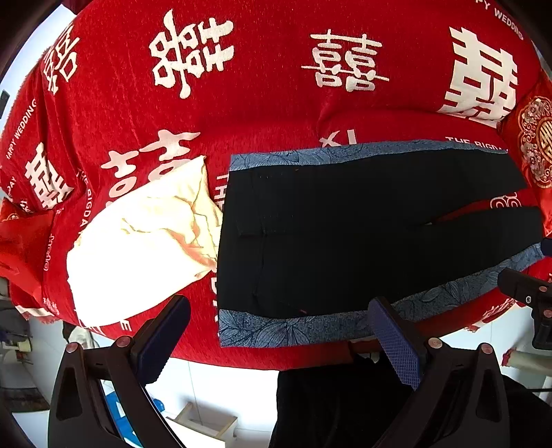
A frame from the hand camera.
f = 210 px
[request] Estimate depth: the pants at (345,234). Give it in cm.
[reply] 33.5 centimetres.
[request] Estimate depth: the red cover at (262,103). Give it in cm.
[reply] 41.3 centimetres.
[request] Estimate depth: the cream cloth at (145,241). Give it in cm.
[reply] 38.4 centimetres.
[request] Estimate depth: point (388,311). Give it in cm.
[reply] 8.9 centimetres.
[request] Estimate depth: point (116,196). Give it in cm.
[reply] 50.4 centimetres.
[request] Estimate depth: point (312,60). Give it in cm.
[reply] 33.5 centimetres.
